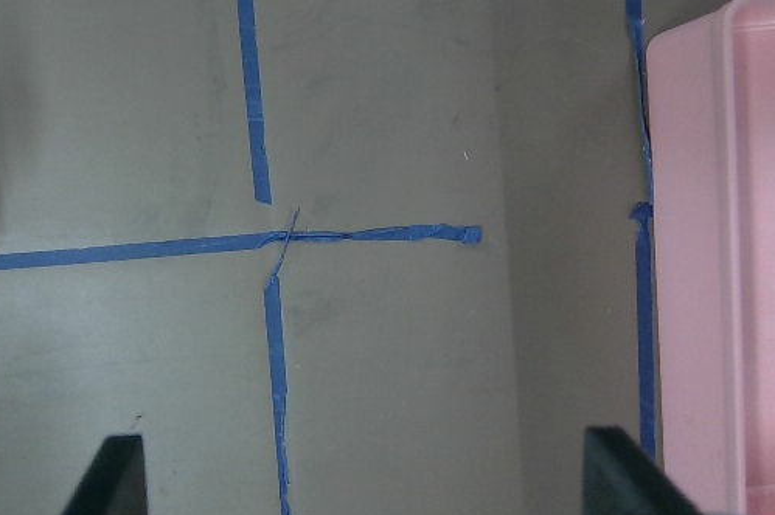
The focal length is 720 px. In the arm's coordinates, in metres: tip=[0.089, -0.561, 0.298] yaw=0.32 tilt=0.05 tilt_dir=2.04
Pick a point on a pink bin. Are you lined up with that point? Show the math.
Pink bin: pixel (726, 69)
Spot straight below the gripper: (331, 258)
Error right in the image ≈ 0.192 m
Error up in the image ≈ 0.105 m
Image right, in the arm's axes = (cos(yaw), sin(yaw)) = (cos(0.32), sin(0.32)) = (0.949, 0.315)
Image up, in the arm's axes = (-sin(yaw), cos(yaw)) = (-0.315, 0.949)
Move = error right * image right + error up * image up = 0.192 * (0.949, 0.315) + 0.105 * (-0.315, 0.949) = (0.149, 0.160) m
Goal = tip + move = (0.089, -0.561) + (0.149, 0.160) = (0.238, -0.401) m
Distance to move = sqrt(0.149^2 + 0.160^2) = 0.219 m
Lined up (within 0.02 m)? 0.219 >= 0.02, so no
